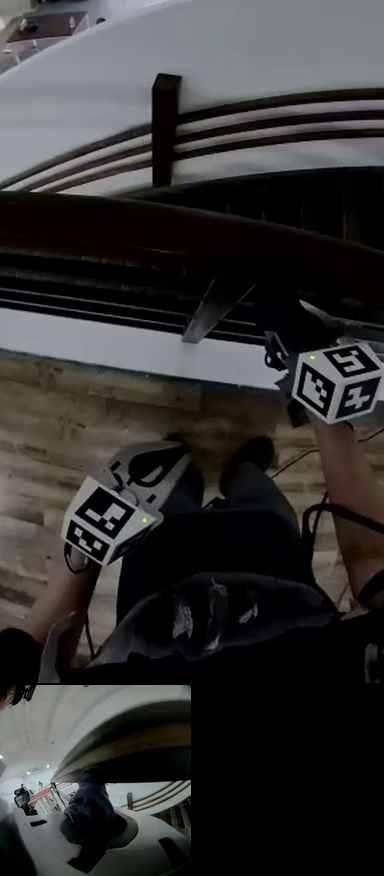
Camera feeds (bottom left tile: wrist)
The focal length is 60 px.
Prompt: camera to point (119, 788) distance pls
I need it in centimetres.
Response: From the viewpoint of this photo, point (119, 788) is 175.0 centimetres away.

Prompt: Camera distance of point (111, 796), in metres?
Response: Relative to the camera, point (111, 796) sits at a depth of 2.127 metres.

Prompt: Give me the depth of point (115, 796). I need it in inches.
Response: In this image, the depth of point (115, 796) is roughly 77.9 inches.

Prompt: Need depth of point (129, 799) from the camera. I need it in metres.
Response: Measured from the camera, point (129, 799) is 1.489 metres away.

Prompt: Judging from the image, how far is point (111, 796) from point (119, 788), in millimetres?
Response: The 3D distance between point (111, 796) and point (119, 788) comes to 542 millimetres.

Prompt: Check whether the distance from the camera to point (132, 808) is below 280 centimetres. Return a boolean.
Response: true

